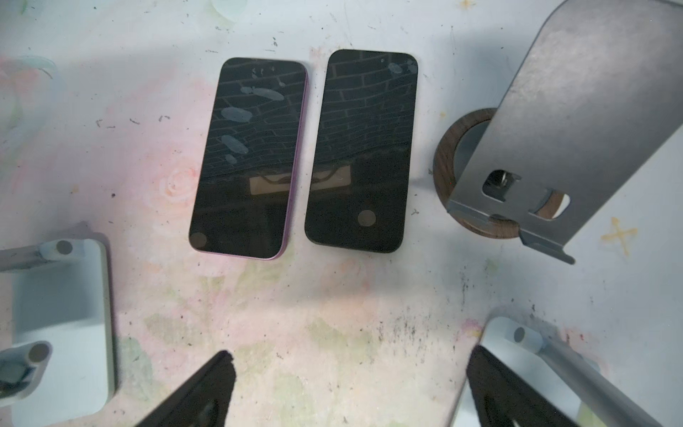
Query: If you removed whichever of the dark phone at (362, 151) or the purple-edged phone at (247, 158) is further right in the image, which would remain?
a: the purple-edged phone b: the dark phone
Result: a
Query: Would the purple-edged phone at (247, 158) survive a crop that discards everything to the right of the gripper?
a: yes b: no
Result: a
